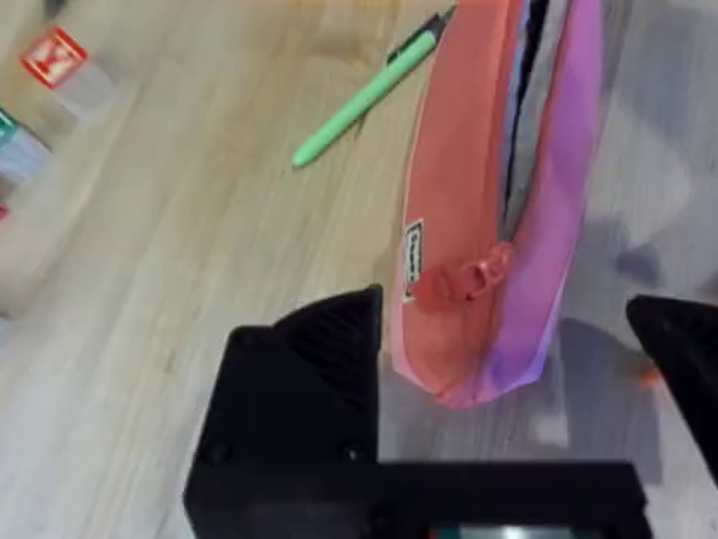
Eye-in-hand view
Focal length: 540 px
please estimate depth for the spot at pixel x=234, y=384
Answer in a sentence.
From the viewpoint of this photo, the spot at pixel x=234, y=384 is 15.2 centimetres away.
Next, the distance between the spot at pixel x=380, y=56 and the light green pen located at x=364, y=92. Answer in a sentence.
The segment joining the spot at pixel x=380, y=56 and the light green pen located at x=364, y=92 has a length of 3.3 centimetres.
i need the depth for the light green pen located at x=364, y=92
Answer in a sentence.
Seen from the camera, the light green pen located at x=364, y=92 lies at a depth of 31.9 centimetres.
